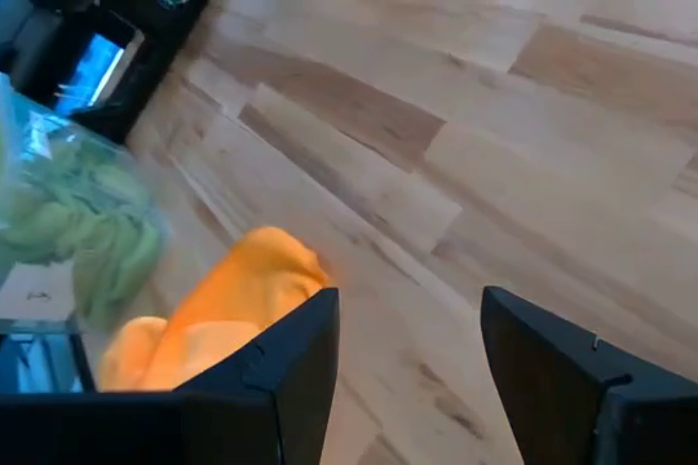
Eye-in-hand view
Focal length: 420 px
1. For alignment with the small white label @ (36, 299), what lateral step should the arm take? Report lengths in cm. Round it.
32cm left
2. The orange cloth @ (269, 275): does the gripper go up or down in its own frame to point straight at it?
Down
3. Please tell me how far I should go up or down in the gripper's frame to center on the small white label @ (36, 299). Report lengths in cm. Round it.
13cm down
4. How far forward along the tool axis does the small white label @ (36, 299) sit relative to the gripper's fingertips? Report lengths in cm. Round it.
~24cm
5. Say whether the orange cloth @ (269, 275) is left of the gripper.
Yes
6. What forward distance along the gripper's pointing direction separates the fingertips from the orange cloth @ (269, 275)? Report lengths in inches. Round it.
~8in
